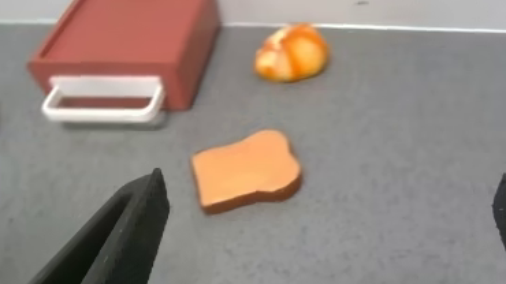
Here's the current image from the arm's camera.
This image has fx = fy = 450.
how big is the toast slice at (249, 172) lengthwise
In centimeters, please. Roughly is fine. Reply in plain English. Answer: From one end to the other, the toast slice at (249, 172) is roughly 12 centimeters.
